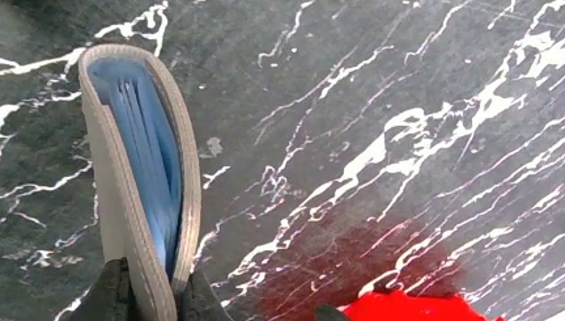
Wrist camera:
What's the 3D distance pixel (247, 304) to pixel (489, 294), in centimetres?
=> 28 cm
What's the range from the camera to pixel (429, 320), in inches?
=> 18 in
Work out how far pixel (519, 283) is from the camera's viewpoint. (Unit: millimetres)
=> 566 mm
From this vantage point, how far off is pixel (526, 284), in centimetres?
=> 58 cm
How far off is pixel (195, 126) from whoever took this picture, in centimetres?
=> 23 cm
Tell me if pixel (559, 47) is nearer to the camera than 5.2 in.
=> No
